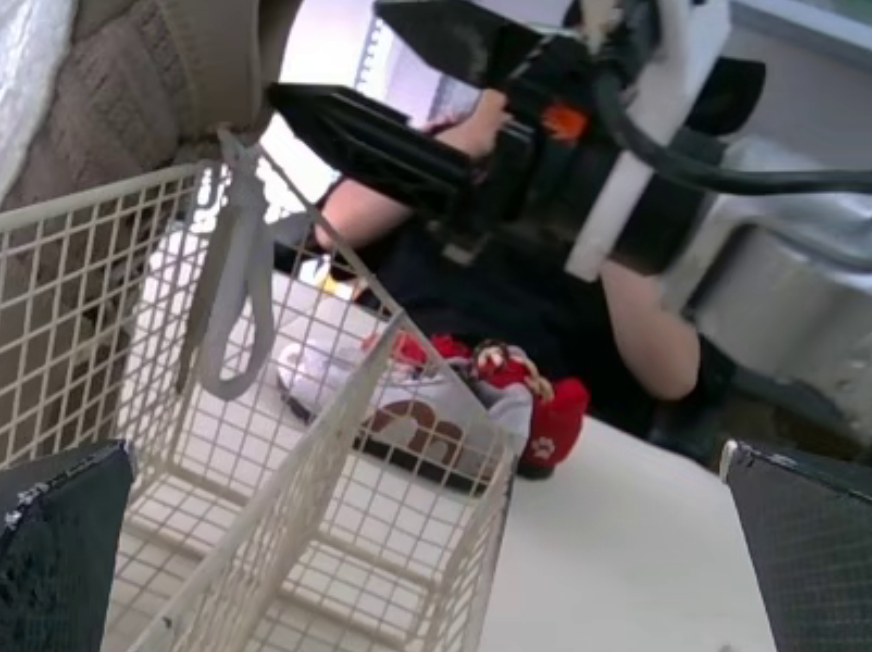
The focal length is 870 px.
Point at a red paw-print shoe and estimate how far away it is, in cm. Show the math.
Pixel: (501, 364)
Edge pixels: (518, 348), (564, 459)
Apparent size = sqrt((564 - 518)^2 + (459 - 348)^2) = 120 px
True size: about 8.2 cm
Depth = focal length * true size / apparent size = 870 * 8.2 / 120 = 59.4 cm
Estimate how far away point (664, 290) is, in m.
0.294
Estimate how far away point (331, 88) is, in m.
0.272
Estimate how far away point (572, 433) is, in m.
0.587
